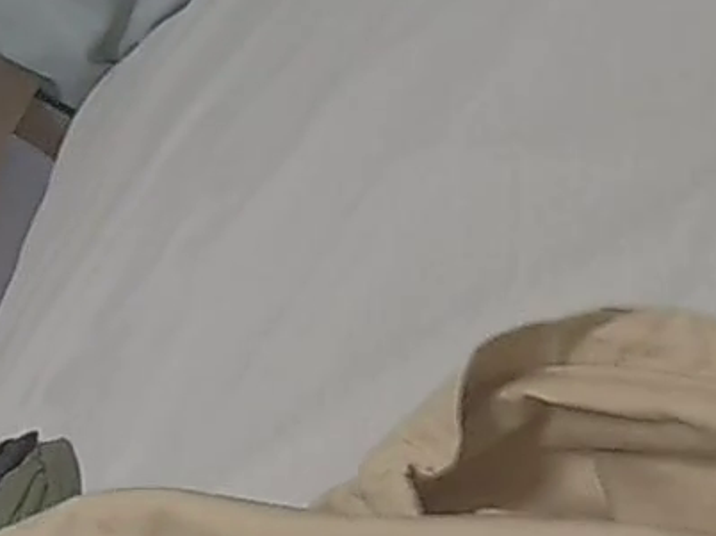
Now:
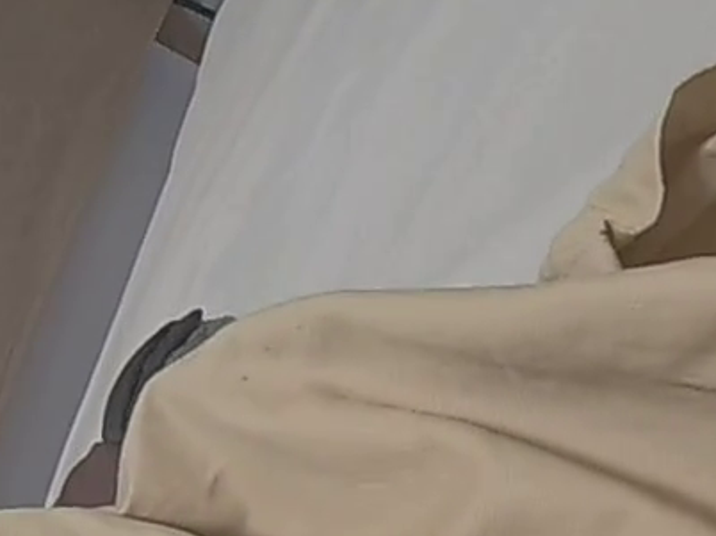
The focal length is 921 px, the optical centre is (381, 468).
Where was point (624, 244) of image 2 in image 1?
[424, 485]
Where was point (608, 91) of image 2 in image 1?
[426, 286]
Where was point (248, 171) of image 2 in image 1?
[92, 292]
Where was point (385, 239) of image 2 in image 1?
[217, 394]
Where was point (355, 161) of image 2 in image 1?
[194, 306]
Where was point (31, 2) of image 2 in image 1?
out of view
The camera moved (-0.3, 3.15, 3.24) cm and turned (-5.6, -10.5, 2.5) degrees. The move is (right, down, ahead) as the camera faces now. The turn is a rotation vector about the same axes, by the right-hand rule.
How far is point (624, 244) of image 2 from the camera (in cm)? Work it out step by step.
In image 1: (424, 485)
Lens distortion: too large to triangulate
Estimated depth ~ 19.3 cm
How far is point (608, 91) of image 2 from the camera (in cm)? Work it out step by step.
In image 1: (426, 286)
Lens distortion: too large to triangulate
Estimated depth ~ 34.0 cm
